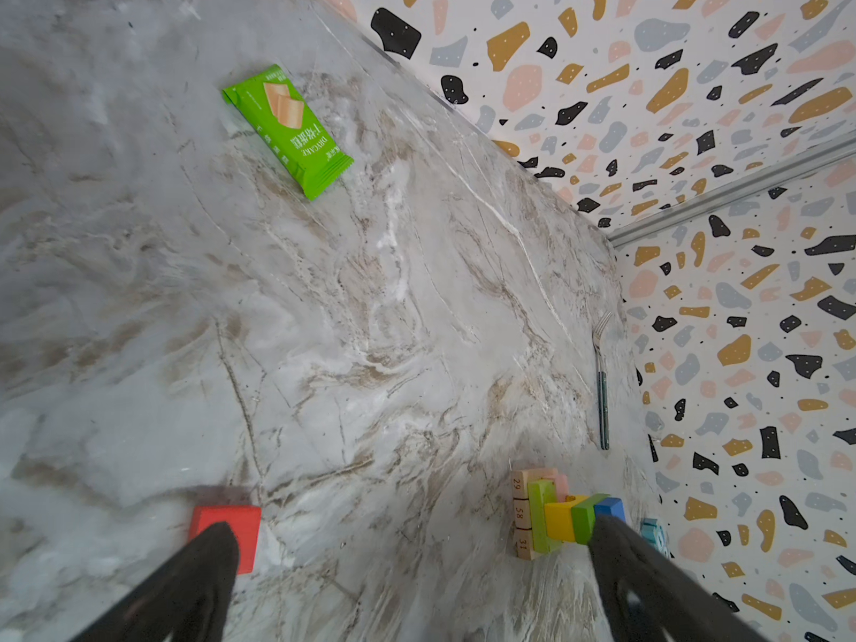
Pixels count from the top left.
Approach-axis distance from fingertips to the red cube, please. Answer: Around 0.070 m.
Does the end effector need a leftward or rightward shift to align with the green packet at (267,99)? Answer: Left.
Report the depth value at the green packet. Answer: Around 0.252 m.
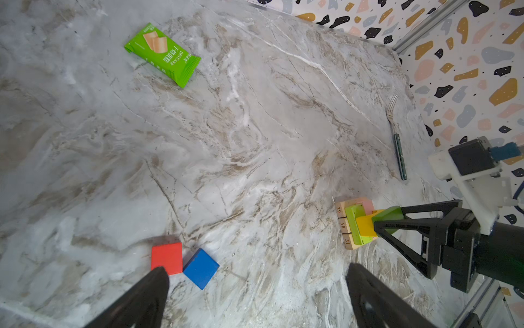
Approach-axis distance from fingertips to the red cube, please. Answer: Around 0.082 m.
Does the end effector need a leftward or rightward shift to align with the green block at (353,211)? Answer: Right.
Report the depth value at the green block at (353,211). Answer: Around 0.316 m.
